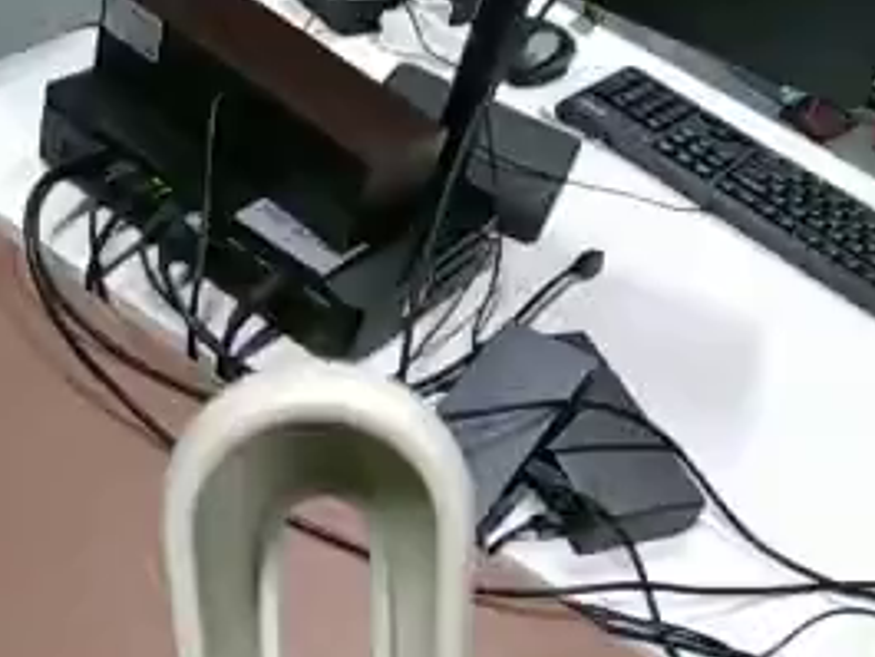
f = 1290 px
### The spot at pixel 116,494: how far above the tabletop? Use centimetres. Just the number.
0.0

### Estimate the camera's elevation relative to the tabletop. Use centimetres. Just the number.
50.6

